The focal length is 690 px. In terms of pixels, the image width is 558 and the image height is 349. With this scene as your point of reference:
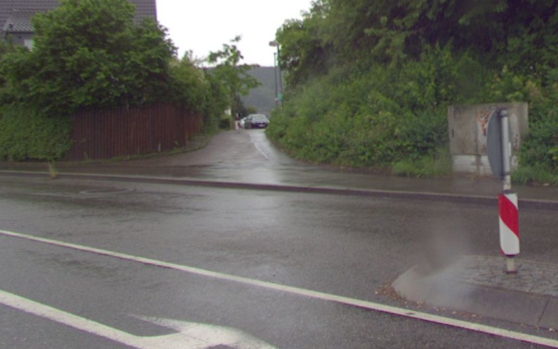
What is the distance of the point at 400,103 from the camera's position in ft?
59.9

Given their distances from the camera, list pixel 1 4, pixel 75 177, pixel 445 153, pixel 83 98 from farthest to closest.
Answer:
pixel 1 4 > pixel 83 98 > pixel 75 177 > pixel 445 153

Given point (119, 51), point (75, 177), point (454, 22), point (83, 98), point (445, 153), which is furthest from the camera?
point (119, 51)

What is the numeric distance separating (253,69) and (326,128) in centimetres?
2929

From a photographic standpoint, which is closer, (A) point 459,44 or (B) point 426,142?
(B) point 426,142

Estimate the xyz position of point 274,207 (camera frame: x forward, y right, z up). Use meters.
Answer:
(12.48, -0.04, -0.55)

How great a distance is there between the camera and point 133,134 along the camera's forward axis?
24.7 meters

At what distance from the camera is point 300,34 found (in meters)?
29.3

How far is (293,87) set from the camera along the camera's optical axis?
34.0m

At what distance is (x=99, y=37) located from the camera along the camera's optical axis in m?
23.9

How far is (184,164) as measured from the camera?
74.0 feet

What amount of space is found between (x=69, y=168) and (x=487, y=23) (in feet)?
46.4

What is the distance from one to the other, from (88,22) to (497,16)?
13.0m

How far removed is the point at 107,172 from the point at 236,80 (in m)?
27.7

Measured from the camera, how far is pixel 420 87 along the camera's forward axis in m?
17.7

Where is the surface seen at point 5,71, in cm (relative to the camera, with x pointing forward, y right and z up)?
(2464, -870, 337)

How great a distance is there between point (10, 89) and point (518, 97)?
17.0 m

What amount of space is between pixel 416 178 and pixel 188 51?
1404cm

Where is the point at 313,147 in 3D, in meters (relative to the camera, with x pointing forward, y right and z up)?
(19.73, 1.00, 0.74)

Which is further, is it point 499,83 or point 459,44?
point 459,44

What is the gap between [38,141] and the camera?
25.2 m

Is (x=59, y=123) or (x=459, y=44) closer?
(x=459, y=44)

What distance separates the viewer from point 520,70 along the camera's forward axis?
16140 millimetres
